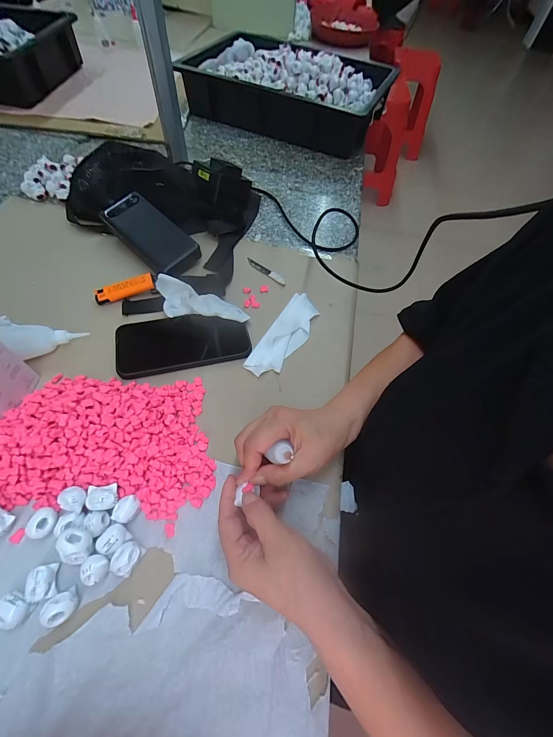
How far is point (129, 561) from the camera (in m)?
0.262
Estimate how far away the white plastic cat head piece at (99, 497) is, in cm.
28.6
